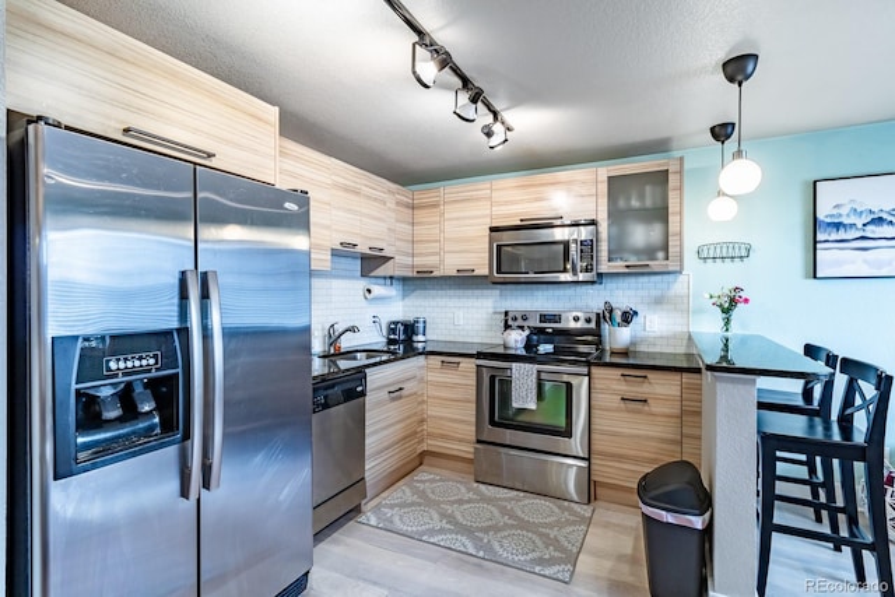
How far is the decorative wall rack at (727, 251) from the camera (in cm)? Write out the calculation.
Opposite edges: (696, 251), (751, 250)
Real size ≈ 37.8 cm
Size in pixels = √((751 − 696)² + (251 − 250)²) = 55 px
Focal length ≈ 430 px
Depth = focal length × real size / size in pixels = 430 × 37.8 / 55 = 295.5 cm
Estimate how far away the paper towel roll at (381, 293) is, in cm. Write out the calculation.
Opposite edges: (363, 293), (395, 290)
Real size ≈ 28.0 cm
Size in pixels = √((395 − 363)² + (293 − 290)²) = 32 px
Depth = focal length × real size / size in pixels = 430 × 28.0 / 32 = 376.2 cm
